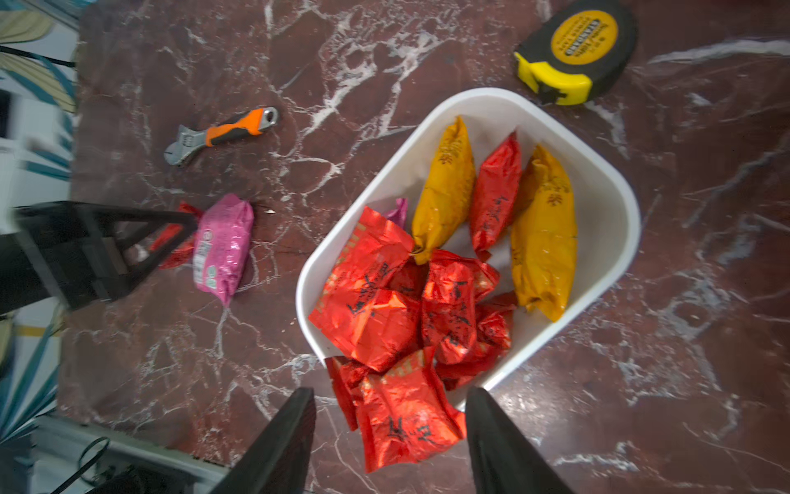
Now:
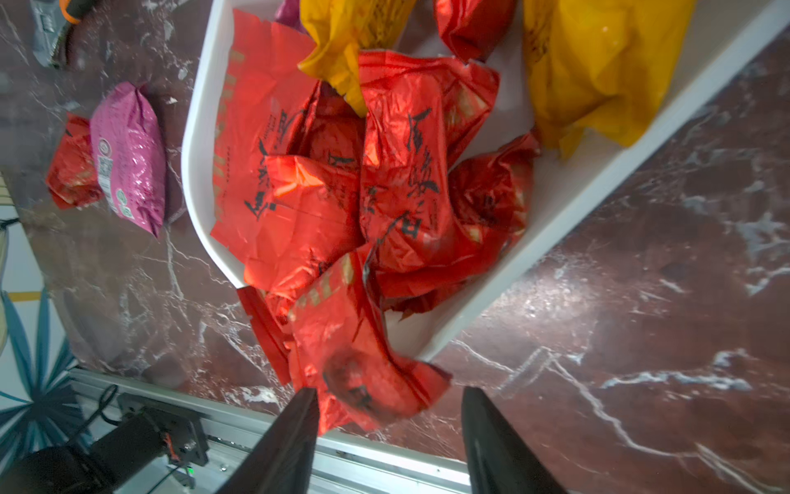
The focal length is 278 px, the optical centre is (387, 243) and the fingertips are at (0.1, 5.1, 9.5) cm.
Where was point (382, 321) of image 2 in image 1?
[439, 390]
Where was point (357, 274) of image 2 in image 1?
[427, 362]
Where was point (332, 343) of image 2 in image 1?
[411, 399]
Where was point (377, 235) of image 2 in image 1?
[436, 341]
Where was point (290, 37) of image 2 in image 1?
[396, 229]
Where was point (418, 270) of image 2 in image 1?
[455, 364]
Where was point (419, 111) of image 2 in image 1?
[459, 280]
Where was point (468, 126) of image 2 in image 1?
[482, 291]
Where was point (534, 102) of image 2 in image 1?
[514, 281]
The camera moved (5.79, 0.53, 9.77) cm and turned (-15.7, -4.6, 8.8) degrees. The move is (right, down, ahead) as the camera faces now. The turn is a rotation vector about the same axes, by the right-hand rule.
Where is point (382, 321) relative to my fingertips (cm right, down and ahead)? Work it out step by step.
Same point in image 1: (439, 390)
Lens distortion: small
Corrected for the turn = (439, 390) rotated by (15.7, 4.6, -8.8) degrees = (471, 295)
Shift in x = 471 − 382 = 89 px
Pixels from centre = 471 − 387 = 84 px
Depth = (focal length × move right − pixels from centre × move ahead) / shift = (278 × 5.79 − 84 × 9.77) / 89 = (1609.62 − 820.68) / 89 = 788.94 / 89 = 8.9 cm
Right of the camera ≈ -0.2 cm
Down from the camera ≈ 2.3 cm
Offset = (right, down, depth) − fingertips = (-0.2, 2.3, 8.9) − (0.1, 5.1, 9.5) = (-0.3, -2.8, -0.6) cm
Between the fingers? no
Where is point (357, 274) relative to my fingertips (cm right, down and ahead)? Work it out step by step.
Same point in image 1: (427, 362)
Lens distortion: small
Corrected for the turn = (427, 362) rotated by (15.7, 4.6, -8.8) degrees = (458, 272)
Shift in x = 458 − 357 = 101 px
Pixels from centre = 458 − 387 = 71 px
Depth = (focal length × move right − pixels from centre × move ahead) / shift = (278 × 5.79 − 71 × 9.77) / 101 = (1609.62 − 693.67) / 101 = 915.95 / 101 = 9.1 cm
Right of the camera = (x − centre x) × depth / focal length = (357 − 387) × 9.1 / 278 = -1.0 cm
Down from the camera = (y − centre y) × depth / focal length = (274 − 243) × 9.1 / 278 = 1.0 cm
Offset = (right, down, depth) − fingertips = (-1.0, 1.0, 9.1) − (0.1, 5.1, 9.5) = (-1.1, -4.1, -0.4) cm
Between the fingers? no
